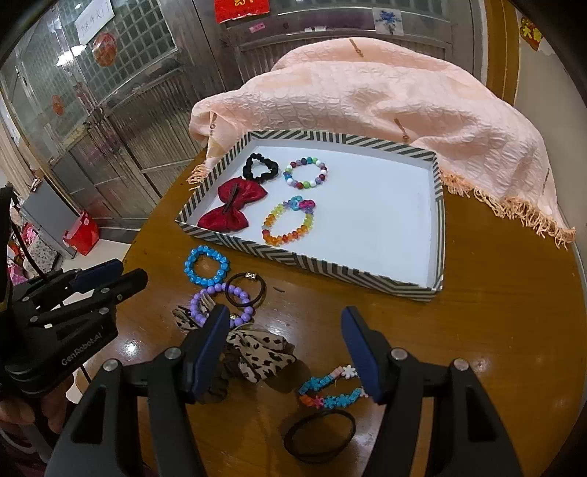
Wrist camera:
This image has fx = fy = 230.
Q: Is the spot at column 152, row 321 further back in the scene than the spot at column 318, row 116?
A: No
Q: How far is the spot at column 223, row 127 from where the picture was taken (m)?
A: 0.362 m
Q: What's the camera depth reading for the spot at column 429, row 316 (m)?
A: 0.185 m
